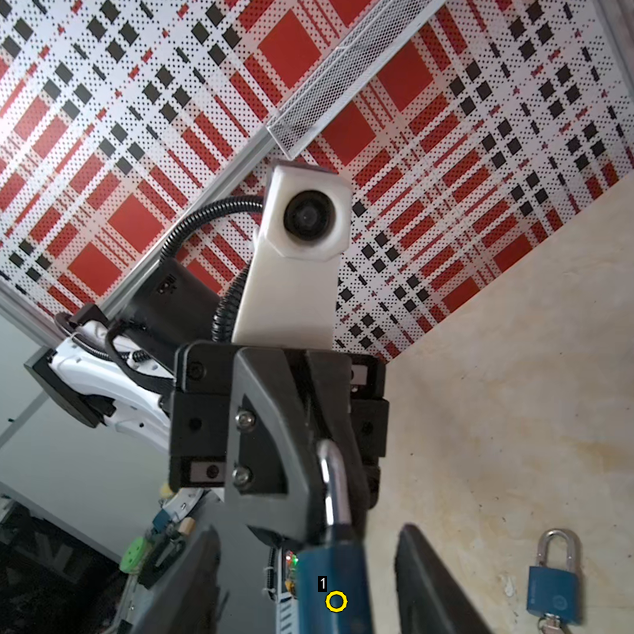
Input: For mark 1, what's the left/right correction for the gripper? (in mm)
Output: 9 millimeters right.
